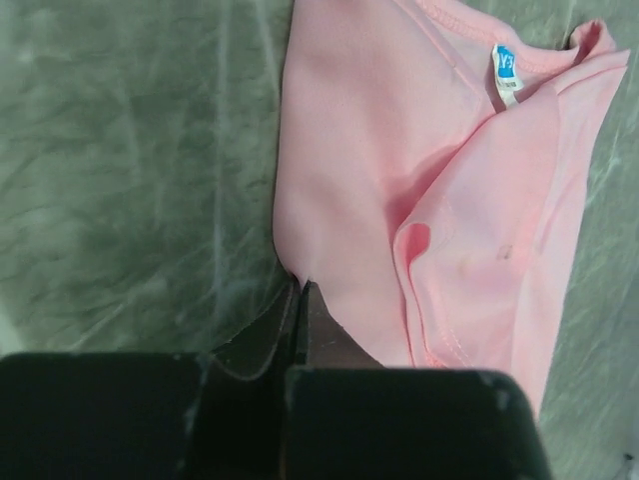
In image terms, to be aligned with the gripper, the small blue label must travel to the left.
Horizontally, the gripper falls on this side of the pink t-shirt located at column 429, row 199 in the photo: left
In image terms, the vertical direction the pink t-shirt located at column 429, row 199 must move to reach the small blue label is up.
